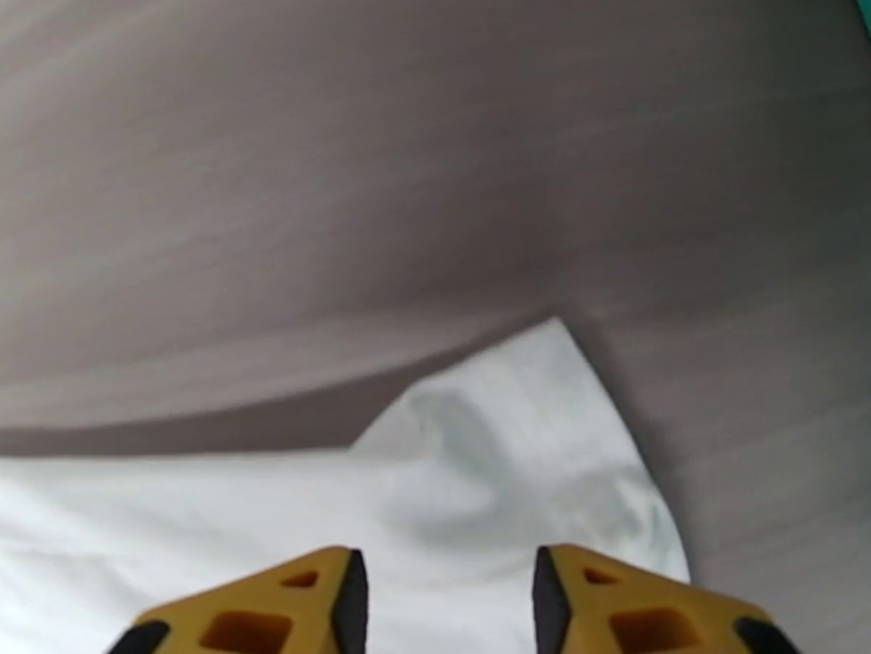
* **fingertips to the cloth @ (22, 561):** 15.4 cm to the left, then 7.1 cm down, then 2.6 cm forward
